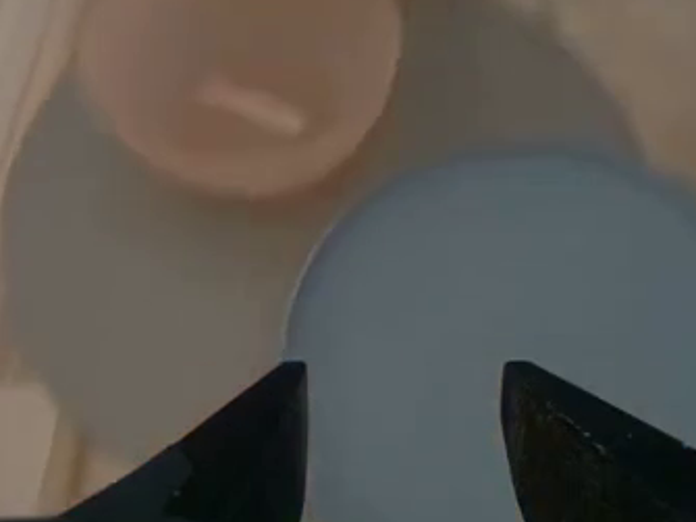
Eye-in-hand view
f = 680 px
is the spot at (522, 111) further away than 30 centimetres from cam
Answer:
Yes.
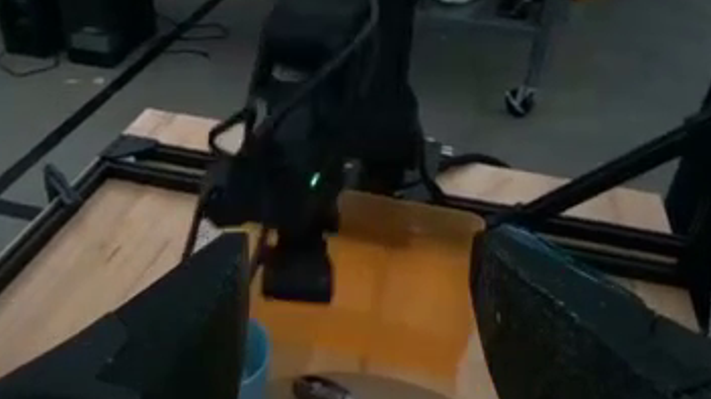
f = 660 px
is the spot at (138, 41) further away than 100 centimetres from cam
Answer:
Yes.
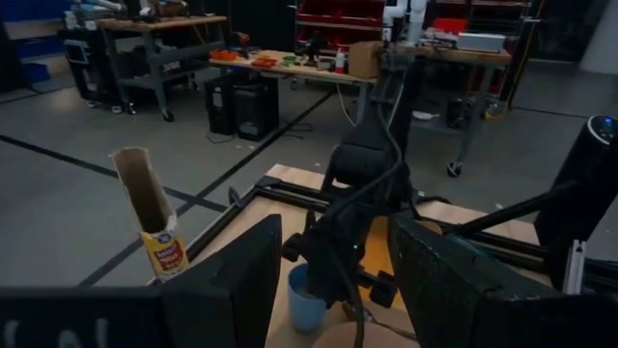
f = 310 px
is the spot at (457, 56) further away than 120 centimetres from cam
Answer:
Yes.
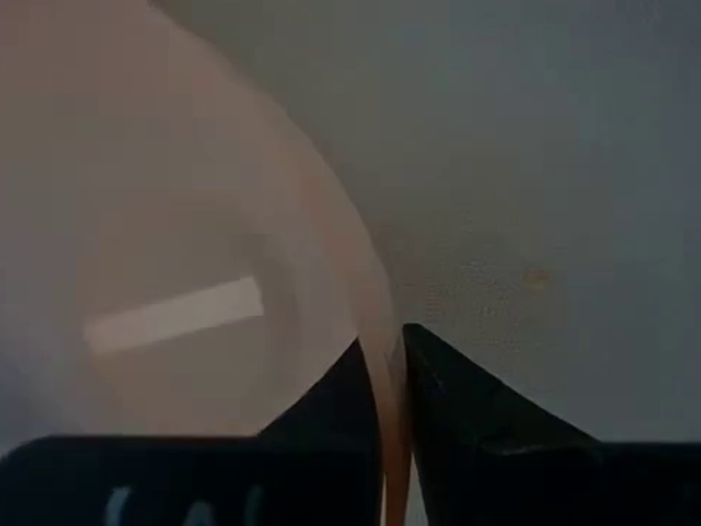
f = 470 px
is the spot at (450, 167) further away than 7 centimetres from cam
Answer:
Yes.
